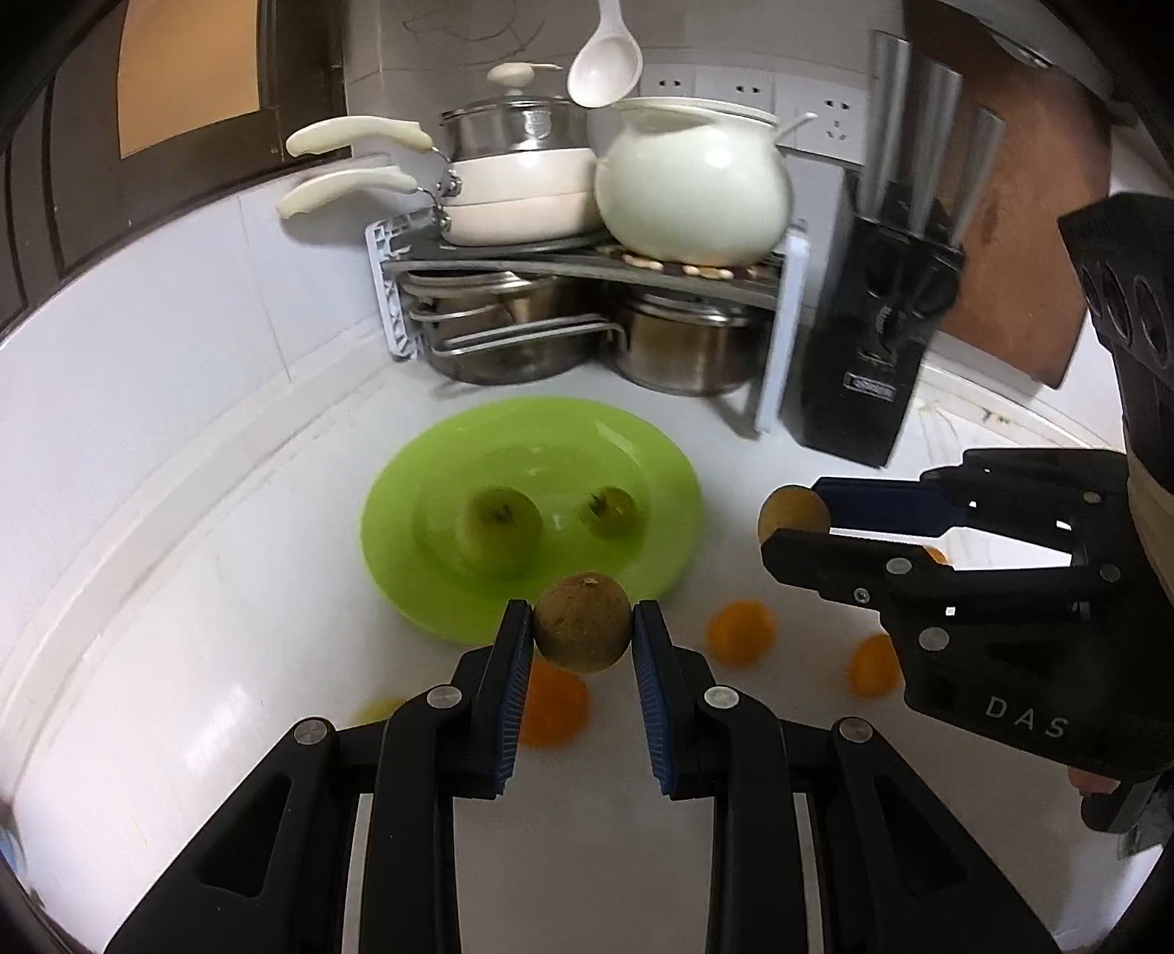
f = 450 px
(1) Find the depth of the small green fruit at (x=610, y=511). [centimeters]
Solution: 26.2cm
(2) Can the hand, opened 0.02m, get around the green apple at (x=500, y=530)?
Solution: No
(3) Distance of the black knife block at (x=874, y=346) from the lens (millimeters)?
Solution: 274mm
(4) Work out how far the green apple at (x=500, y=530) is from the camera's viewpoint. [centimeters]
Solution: 22.8cm
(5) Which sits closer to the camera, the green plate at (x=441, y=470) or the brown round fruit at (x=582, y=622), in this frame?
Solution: The brown round fruit
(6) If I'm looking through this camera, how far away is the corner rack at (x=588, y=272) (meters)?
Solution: 0.311m
